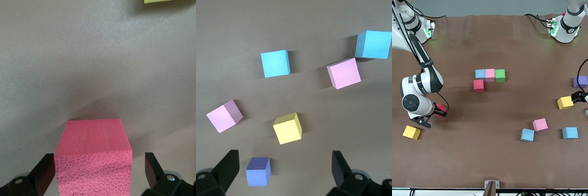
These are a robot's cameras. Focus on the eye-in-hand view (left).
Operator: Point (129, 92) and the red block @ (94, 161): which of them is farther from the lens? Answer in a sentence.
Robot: Point (129, 92), it's more distant.
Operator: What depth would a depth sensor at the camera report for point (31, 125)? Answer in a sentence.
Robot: The camera is 17.8 cm from point (31, 125).
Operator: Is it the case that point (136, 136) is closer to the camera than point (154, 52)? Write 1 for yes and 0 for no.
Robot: 0
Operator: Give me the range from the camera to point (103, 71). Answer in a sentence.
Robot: The camera is 16.3 cm from point (103, 71).
